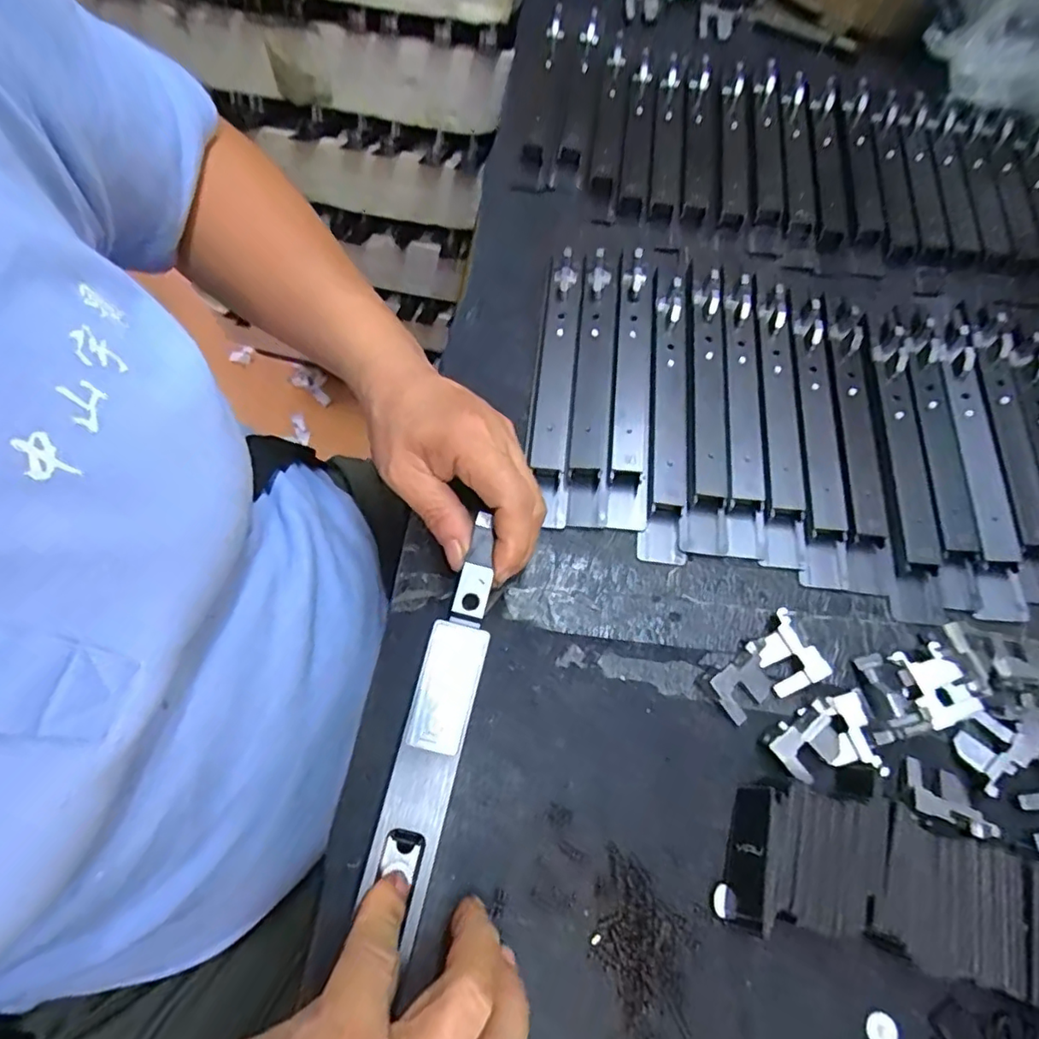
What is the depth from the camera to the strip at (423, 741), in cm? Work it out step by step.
Opposite edges: (485, 512), (402, 971)
Actual size across the view ≈ 19.3 cm
Apparent size = √((485 − 402)² + (971 − 512)²) = 466 px
Focal length ≈ 600 px
Depth = focal length × actual size / apparent size = 600 × 19.3 / 466 = 24.8 cm
